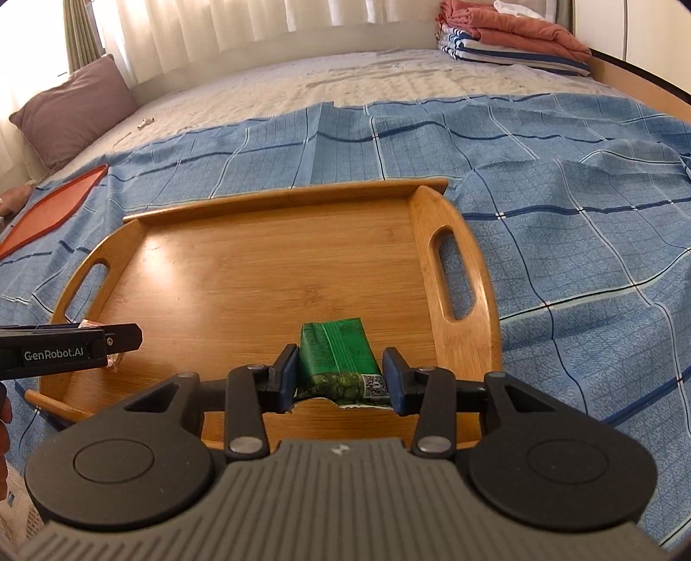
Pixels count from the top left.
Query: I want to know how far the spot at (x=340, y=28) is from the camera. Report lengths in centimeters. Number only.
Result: 110.2
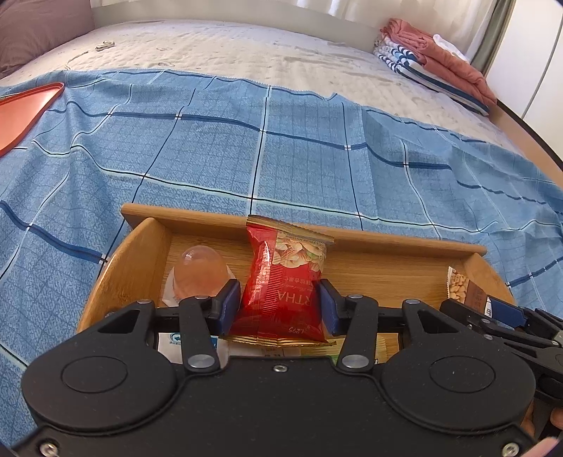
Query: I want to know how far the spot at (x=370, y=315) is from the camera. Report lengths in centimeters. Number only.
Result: 8.3
